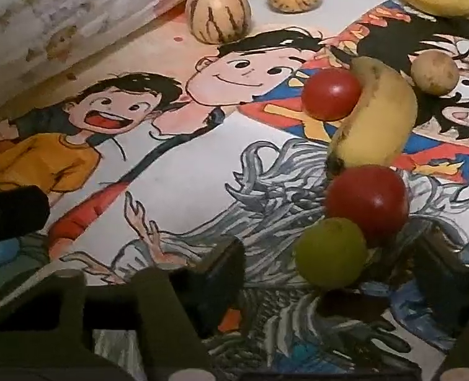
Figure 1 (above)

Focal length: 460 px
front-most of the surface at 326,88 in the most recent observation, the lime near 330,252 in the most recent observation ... lime near 330,252 in the most recent observation
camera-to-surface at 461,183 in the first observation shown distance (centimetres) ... 19.2
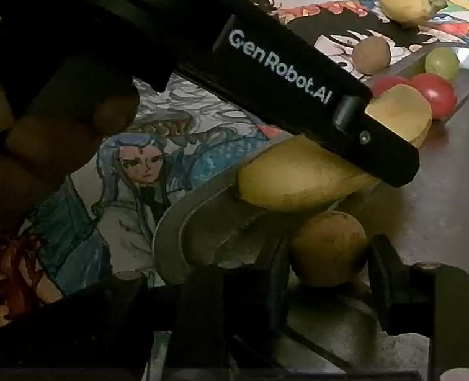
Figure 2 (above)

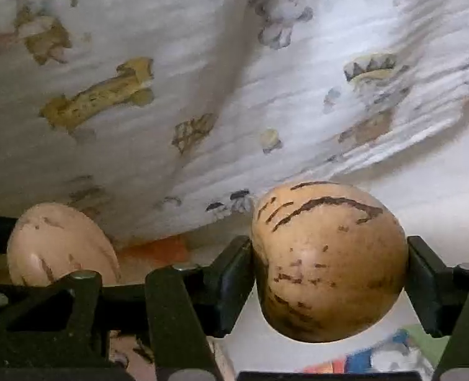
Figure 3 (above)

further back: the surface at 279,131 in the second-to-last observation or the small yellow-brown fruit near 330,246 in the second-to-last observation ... surface at 279,131 in the second-to-last observation
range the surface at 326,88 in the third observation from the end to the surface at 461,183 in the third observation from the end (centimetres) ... 8.7
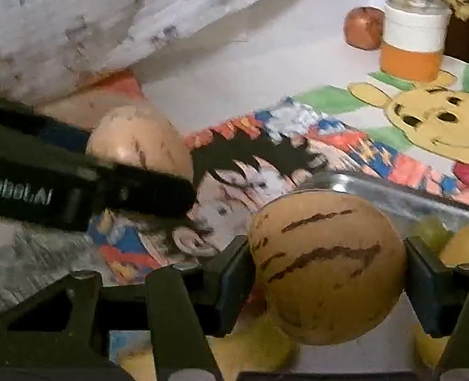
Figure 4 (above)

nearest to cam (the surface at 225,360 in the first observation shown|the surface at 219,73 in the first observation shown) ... surface at 225,360 in the first observation shown
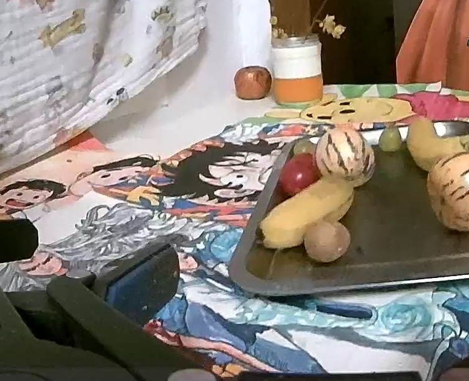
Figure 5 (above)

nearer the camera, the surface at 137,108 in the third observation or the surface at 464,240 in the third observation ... surface at 137,108 in the third observation
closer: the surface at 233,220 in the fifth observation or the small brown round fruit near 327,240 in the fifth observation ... small brown round fruit near 327,240 in the fifth observation
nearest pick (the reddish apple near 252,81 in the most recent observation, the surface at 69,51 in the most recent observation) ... surface at 69,51 in the most recent observation
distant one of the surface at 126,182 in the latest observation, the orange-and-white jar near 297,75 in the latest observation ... orange-and-white jar near 297,75 in the latest observation
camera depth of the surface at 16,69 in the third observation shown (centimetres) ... 23.3
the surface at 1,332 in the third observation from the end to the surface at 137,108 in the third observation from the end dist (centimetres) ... 20.9
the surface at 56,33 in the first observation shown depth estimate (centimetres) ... 27.7
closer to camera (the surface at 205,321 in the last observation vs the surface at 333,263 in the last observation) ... surface at 205,321 in the last observation
